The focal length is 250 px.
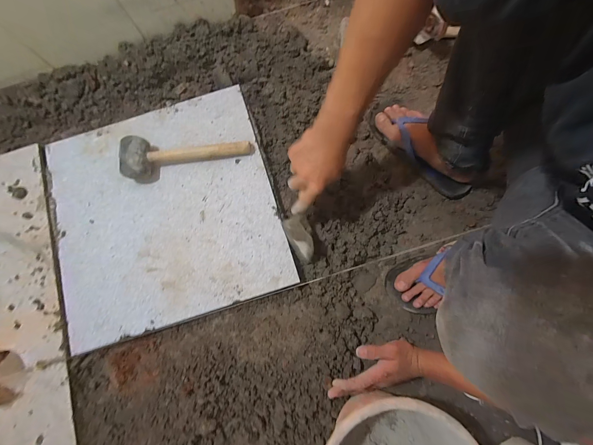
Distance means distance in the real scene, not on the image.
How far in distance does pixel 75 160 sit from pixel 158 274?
0.359m

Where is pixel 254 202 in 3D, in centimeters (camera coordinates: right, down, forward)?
(-9.3, -4.4, 56.3)

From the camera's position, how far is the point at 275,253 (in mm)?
538

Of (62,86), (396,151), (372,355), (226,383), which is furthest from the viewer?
(62,86)

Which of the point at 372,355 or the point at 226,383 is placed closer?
the point at 372,355

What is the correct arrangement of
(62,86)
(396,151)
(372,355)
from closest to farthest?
(372,355) → (396,151) → (62,86)

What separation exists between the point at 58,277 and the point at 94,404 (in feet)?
0.894

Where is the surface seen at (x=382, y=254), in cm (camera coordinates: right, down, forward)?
(19.2, 7.1, 56.3)

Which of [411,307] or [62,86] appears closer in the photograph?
[411,307]

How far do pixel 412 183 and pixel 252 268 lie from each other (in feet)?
1.366

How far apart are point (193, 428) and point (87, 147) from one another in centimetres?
66.9

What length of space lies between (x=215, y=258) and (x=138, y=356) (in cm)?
25.7

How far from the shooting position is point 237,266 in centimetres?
53.9

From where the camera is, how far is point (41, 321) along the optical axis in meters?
0.521

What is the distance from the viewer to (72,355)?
1.682 feet

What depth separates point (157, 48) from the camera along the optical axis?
0.633 meters

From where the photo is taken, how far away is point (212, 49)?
25.25 inches

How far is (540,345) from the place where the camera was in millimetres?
146

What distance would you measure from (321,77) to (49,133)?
28.53 inches

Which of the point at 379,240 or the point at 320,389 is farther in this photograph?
the point at 379,240

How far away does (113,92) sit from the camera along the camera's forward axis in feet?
2.183

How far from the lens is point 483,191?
58.1 centimetres

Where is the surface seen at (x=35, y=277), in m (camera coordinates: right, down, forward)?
(-0.557, 0.118, 0.539)
